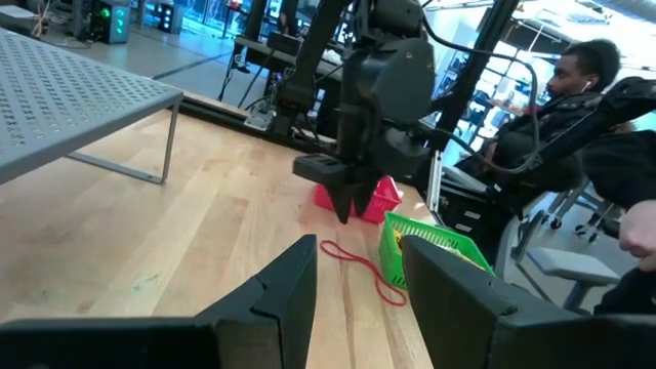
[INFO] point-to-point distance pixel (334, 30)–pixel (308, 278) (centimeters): 61
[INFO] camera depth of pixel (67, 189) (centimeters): 39
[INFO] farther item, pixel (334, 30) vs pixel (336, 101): pixel (336, 101)
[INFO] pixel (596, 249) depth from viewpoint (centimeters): 350
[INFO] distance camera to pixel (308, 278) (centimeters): 8
